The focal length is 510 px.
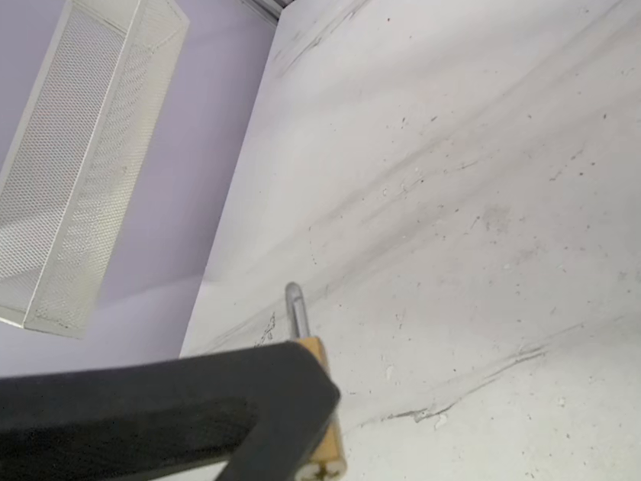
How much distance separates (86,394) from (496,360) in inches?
10.08

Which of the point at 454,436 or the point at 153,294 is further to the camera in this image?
the point at 153,294

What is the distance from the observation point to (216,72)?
0.71m

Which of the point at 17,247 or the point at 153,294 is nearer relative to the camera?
the point at 17,247

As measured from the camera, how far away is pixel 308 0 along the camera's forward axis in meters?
0.67

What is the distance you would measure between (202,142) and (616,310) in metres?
0.56

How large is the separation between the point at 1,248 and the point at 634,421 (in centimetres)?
56.4

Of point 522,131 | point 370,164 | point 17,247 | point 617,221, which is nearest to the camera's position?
point 617,221

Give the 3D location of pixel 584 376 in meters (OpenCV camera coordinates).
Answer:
(0.135, 0.066, 0.255)

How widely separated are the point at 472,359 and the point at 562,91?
16.8 centimetres

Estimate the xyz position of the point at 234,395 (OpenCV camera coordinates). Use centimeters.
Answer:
(-1.6, 2.7, 9.3)

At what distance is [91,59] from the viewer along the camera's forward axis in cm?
58.3

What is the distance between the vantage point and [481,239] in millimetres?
335

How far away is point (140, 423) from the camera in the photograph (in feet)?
0.30

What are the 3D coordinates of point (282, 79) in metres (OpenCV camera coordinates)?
(-0.046, -0.184, 0.650)

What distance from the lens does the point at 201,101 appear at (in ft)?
2.28

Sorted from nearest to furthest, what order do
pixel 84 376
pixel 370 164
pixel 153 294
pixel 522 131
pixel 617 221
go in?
pixel 84 376 < pixel 617 221 < pixel 522 131 < pixel 370 164 < pixel 153 294

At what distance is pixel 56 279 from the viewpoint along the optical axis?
17.60 inches

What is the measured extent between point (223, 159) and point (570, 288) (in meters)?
0.52

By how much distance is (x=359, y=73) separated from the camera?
0.52 meters

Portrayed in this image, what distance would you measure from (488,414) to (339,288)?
0.565 ft

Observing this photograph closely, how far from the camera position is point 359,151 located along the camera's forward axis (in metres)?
0.47

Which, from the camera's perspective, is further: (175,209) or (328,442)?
(175,209)
